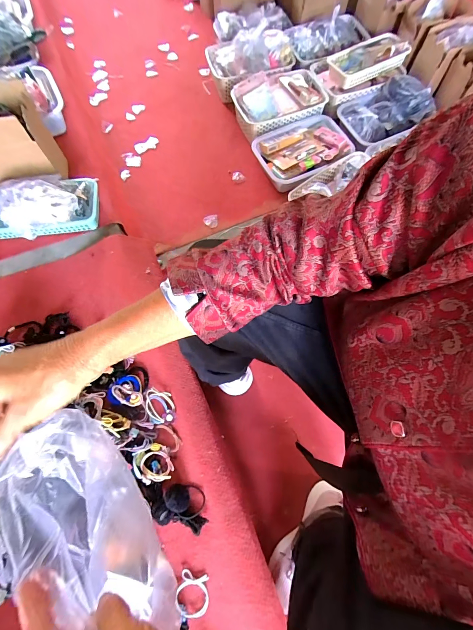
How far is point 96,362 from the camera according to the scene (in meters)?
0.239

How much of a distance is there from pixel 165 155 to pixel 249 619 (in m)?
1.201

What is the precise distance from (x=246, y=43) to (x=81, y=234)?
93.4cm

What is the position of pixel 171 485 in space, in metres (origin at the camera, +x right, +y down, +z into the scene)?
(-0.114, 0.298, 0.510)

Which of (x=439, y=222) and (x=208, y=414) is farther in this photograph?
(x=208, y=414)

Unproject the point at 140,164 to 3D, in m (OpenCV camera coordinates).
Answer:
(-0.340, -0.535, 1.038)

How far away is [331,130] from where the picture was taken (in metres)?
0.951

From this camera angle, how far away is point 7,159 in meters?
0.657

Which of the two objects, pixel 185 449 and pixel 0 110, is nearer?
pixel 185 449

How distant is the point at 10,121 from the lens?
1.956 feet

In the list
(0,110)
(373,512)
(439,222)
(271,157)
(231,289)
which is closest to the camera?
(439,222)

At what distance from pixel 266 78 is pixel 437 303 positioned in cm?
116.3

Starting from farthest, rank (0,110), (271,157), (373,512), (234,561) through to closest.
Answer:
(271,157)
(0,110)
(234,561)
(373,512)

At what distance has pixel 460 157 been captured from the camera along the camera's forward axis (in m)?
0.154

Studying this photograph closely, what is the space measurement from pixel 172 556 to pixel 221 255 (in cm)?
51.1

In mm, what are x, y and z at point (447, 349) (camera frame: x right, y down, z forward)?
(137, 22, 190)

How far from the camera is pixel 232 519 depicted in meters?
0.503

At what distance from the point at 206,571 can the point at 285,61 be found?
4.893 ft

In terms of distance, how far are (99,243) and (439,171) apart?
668 millimetres

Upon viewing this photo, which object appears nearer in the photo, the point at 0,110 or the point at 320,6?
the point at 0,110

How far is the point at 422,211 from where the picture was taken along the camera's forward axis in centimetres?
17.4

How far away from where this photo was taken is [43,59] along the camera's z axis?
0.865 meters

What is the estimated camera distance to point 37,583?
232 millimetres
